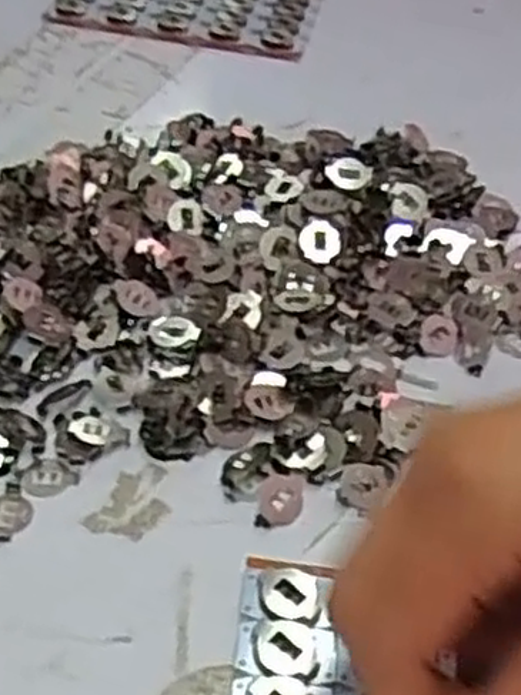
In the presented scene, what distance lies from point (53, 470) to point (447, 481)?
0.528 feet

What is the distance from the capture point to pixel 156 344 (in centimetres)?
38.0

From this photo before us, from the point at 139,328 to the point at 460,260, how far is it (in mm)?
142

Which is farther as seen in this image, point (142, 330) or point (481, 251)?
point (481, 251)

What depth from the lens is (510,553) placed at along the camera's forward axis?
21.7 centimetres

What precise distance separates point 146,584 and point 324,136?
0.861 feet

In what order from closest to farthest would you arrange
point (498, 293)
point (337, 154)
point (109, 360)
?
1. point (109, 360)
2. point (498, 293)
3. point (337, 154)

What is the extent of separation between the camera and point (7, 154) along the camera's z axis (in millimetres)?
466

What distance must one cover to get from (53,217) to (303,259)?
0.106 meters

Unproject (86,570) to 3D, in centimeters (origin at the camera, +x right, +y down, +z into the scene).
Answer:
(-5.6, 7.1, 30.9)

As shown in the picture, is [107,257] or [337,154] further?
[337,154]

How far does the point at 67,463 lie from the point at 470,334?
16.8 centimetres

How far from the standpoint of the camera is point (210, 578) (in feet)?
1.013

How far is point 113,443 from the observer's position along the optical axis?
34.5 centimetres

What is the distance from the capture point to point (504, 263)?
0.426 meters

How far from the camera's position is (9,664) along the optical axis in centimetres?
28.4

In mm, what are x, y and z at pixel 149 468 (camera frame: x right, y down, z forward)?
(-39, 43, 341)

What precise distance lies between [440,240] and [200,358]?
0.124m

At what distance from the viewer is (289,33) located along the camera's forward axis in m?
0.569

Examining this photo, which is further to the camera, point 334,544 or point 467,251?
point 467,251

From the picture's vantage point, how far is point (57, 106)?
502mm

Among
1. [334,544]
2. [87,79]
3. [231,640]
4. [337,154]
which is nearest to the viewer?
[231,640]

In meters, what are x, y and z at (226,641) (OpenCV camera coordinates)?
(-0.010, 0.089, 0.293)
